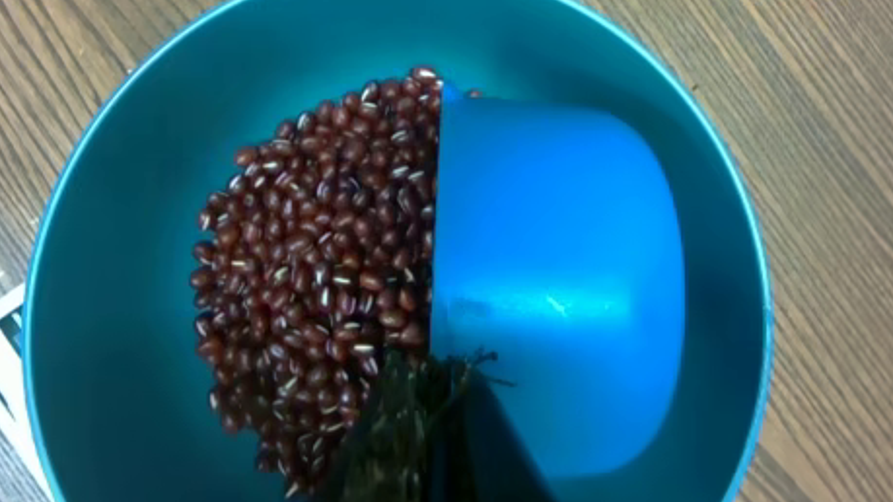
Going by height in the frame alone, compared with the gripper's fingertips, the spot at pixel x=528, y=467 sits lower.
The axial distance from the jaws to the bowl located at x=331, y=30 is 0.094 m.
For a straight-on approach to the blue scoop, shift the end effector 0.019 m right and 0.015 m up.
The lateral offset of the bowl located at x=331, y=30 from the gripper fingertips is 0.032 m left.
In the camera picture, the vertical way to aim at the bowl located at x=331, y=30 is up.
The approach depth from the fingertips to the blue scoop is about 0.023 m.
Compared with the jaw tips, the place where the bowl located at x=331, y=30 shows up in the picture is higher.
